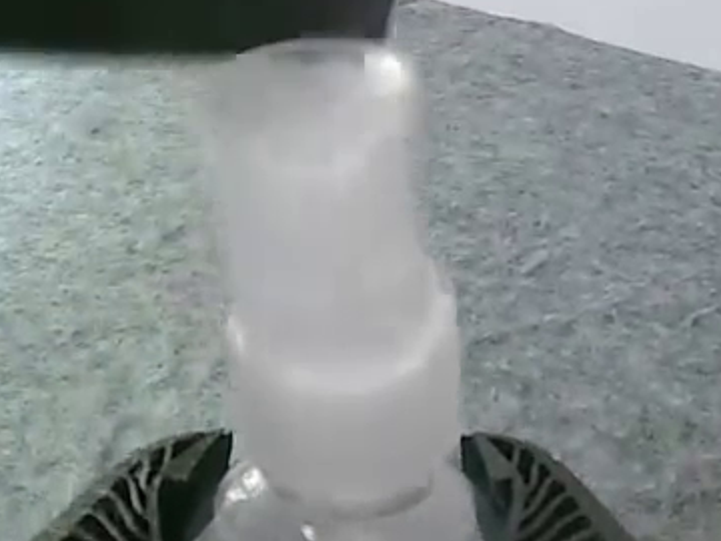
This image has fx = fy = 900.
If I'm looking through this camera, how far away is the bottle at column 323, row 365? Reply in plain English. It's roughly 11.6 cm from the lens.
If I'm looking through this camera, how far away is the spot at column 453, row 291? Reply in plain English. It's roughly 28.9 cm from the lens.
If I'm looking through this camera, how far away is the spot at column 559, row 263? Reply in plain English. It's roughly 29.6 cm from the lens.
